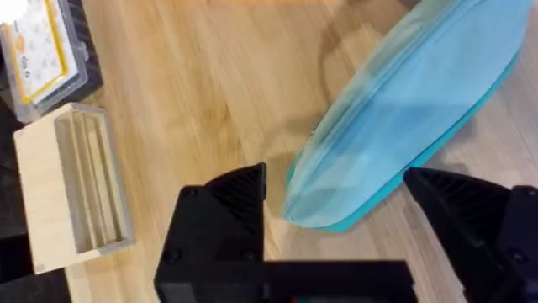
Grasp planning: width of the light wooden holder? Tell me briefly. It's about 11.8 centimeters across.
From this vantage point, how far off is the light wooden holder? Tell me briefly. I'd estimate 36.1 centimeters.
